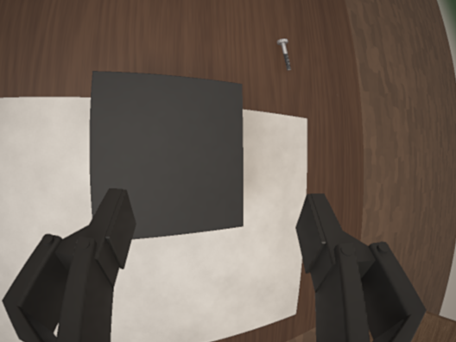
fingers to the spot at pixel (181, 154) how far
I need it in mm. Answer: 104
Lateral offset direction of the bolt relative to the TCP: left or right? Answer: right
My fingers vs the box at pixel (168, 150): how far apart, left to right (mm)? Answer: 38 to the left
How far ahead of the fingertips, along the approach axis, is the box (mm)? Answer: 91
